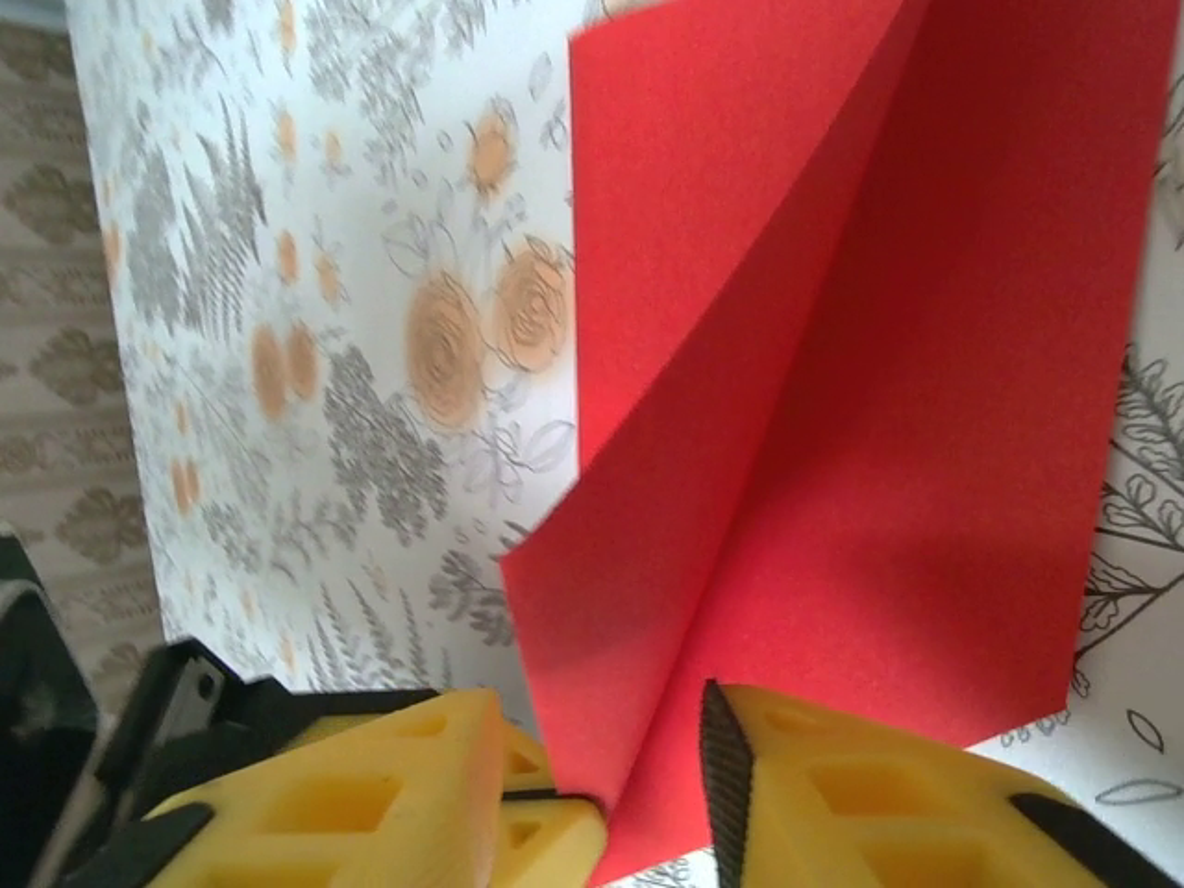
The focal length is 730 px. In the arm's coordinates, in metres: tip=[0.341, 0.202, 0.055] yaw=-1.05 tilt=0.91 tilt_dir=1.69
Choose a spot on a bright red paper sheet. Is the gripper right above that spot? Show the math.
Bright red paper sheet: at (861, 213)
Going straight down, the gripper lands at: (787, 637)
Offset right in the picture ≈ 0.011 m
Offset up in the picture ≈ 0.066 m
Picture right, in the arm's axes = (cos(yaw), sin(yaw)) = (cos(-1.05), sin(-1.05)) = (0.498, -0.867)
Picture up, in the arm's axes = (-sin(yaw), cos(yaw)) = (0.867, 0.498)
Move = offset right * picture right + offset up * picture up = 0.011 * (0.498, -0.867) + 0.066 * (0.867, 0.498) = (0.063, 0.023) m
New position = tip + move = (0.341, 0.202) + (0.063, 0.023) = (0.404, 0.225) m
Length of the move = sqrt(0.063^2 + 0.023^2) = 0.067 m
Lined up (within 0.02 m)? 0.067 >= 0.02, so no
